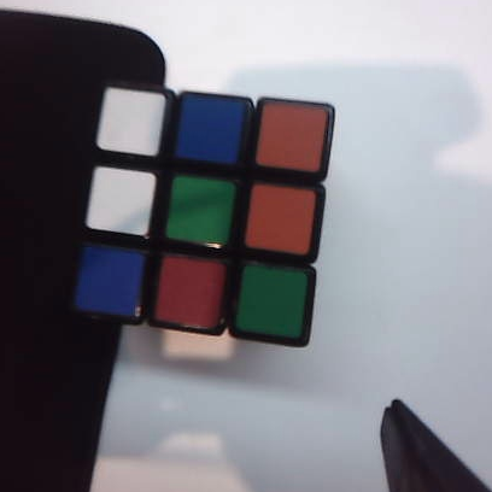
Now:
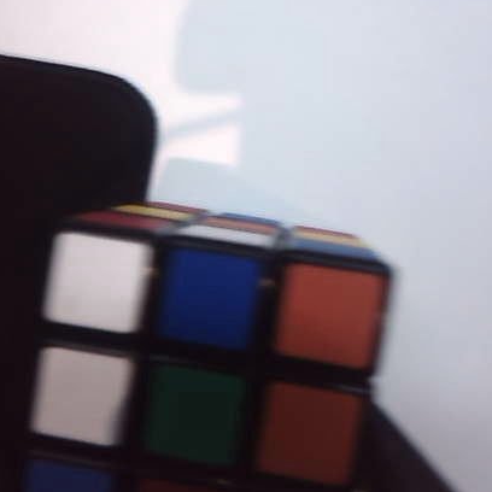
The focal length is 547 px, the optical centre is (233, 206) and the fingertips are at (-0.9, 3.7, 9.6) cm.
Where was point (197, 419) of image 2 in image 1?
[201, 213]
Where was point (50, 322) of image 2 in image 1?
[100, 150]
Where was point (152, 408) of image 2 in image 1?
[170, 207]
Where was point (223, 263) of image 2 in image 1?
[218, 106]
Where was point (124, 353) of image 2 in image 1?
[150, 170]
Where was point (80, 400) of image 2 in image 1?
[120, 204]
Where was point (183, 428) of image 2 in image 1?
[192, 220]
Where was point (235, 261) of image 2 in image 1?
[227, 103]
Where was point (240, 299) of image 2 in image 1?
[230, 129]
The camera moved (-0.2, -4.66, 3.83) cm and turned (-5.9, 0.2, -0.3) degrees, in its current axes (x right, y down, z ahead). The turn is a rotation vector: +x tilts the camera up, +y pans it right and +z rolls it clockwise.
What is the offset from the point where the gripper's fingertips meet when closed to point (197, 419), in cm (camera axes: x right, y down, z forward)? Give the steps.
In image 1: (201, 213)
Lens distortion: small
Corrected for the turn = (201, 213) rotated by (5.9, -0.2, 0.3) degrees = (199, 156)
Disparity in y = 156 - 419 = -263 px
Pixels from centre = 156 - 206 = -50 px
Depth = (focal length * move down - pixels from centre * move ahead) / disparity = (547 * (-4.66) - (-50) * 3.83) / (-263) = (-2549.02 - (-191.5)) / (-263) = -2357.52 / (-263) = 9.0 cm
Right of the camera = (x - centre x) * depth / focal length = (197 - 233) * 9.0 / 547 = -0.6 cm
Down from the camera = (y - centre y) * depth / focal length = (419 - 206) * 9.0 / 547 = 3.5 cm
Offset = (right, down, depth) - fingertips = (-0.6, 3.5, 9.0) - (-0.9, 3.7, 9.6) = (0.3, -0.2, -0.6) cm
Between the fingers? yes
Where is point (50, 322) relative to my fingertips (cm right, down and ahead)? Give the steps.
In image 1: (100, 150)
Lens distortion: small
Corrected for the turn = (100, 150) rotated by (5.9, -0.2, 0.3) degrees = (96, 91)
Disparity in y = 91 - 322 = -231 px
Pixels from centre = 91 - 206 = -115 px
Depth = (focal length * move down - pixels from centre * move ahead) / disparity = (547 * (-4.66) - (-115) * 3.83) / (-231) = (-2549.02 - (-440.45)) / (-231) = -2108.57 / (-231) = 9.1 cm
Right of the camera = (x - centre x) * depth / focal length = (50 - 233) * 9.1 / 547 = -3.0 cm
Down from the camera = (y - centre y) * depth / focal length = (322 - 206) * 9.1 / 547 = 1.9 cm
Offset = (right, down, depth) - fingertips = (-3.0, 1.9, 9.1) - (-0.9, 3.7, 9.6) = (-2.1, -1.8, -0.5) cm
Between the fingers? maybe
